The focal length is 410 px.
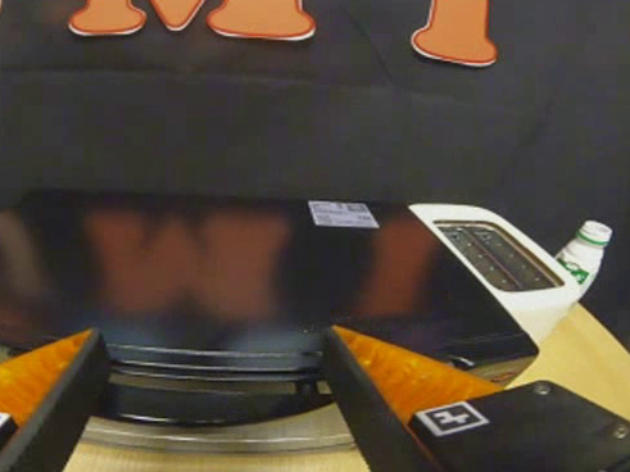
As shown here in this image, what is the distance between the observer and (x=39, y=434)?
0.230 feet

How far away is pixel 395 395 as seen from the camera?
0.352 ft

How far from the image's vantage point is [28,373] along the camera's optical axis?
97 millimetres

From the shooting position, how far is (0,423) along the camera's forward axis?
62mm

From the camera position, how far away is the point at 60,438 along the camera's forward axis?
8.3 centimetres

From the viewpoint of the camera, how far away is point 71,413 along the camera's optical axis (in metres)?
0.094

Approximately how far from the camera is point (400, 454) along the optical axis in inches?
3.27

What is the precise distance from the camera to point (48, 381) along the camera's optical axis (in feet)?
0.318

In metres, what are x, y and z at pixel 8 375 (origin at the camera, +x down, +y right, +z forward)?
(0.053, -0.087, 0.092)

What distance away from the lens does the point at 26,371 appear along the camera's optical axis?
0.099 metres
